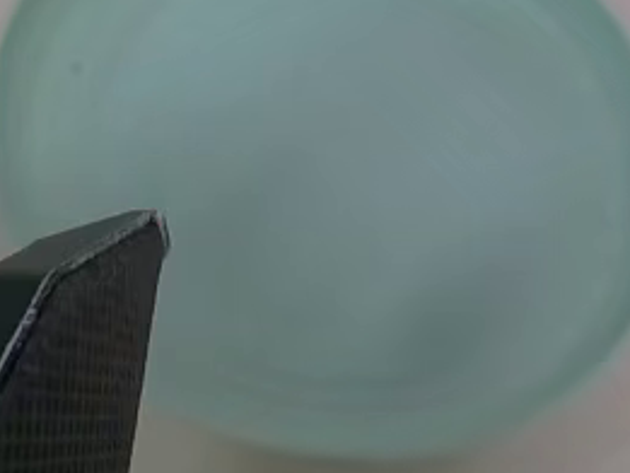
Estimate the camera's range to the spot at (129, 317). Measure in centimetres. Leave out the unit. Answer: 9
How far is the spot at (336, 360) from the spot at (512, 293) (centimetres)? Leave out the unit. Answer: 6
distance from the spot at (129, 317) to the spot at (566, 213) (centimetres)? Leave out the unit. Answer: 21
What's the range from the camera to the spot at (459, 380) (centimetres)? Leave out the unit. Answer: 25
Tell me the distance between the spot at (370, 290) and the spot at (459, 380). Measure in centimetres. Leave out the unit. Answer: 4
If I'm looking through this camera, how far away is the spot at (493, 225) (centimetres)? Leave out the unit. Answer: 28
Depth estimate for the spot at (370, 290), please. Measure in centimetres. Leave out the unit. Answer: 26
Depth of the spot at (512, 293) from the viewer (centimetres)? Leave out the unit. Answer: 27
